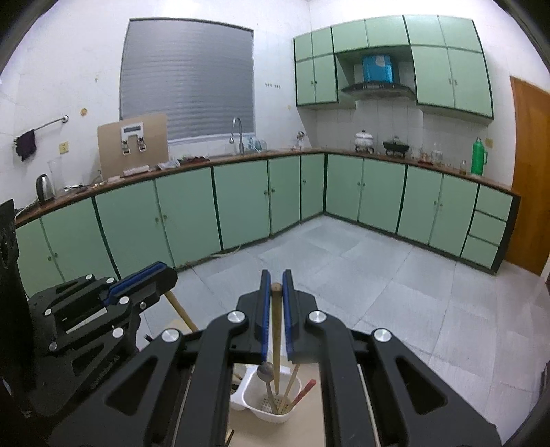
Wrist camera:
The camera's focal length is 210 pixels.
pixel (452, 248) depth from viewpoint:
1.419 m
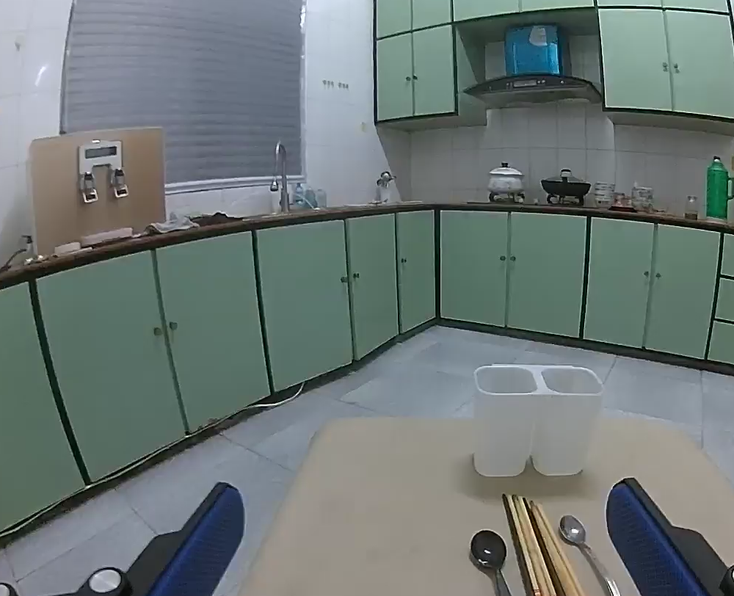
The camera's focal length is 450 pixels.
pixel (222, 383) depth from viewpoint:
1.654 m
